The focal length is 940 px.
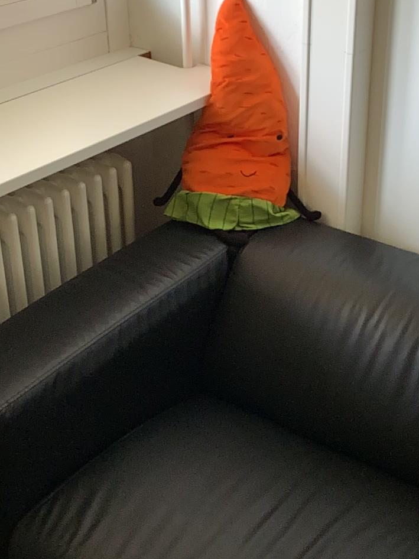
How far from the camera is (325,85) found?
6.20 feet

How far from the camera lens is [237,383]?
1934 millimetres

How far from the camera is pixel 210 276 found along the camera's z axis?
1.94 meters

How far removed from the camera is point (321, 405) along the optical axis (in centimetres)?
182

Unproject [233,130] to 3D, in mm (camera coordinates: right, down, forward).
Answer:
(50, -319, 1992)

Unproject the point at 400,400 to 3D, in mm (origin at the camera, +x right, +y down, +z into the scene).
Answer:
(348, 219, 1715)

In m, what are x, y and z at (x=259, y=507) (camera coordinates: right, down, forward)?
(0.09, 0.39, 1.66)

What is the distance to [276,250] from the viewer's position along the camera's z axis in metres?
1.91

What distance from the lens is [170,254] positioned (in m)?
2.04

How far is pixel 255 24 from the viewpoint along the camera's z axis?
78.3 inches

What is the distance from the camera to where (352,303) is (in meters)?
1.78

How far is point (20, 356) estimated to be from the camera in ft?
6.06
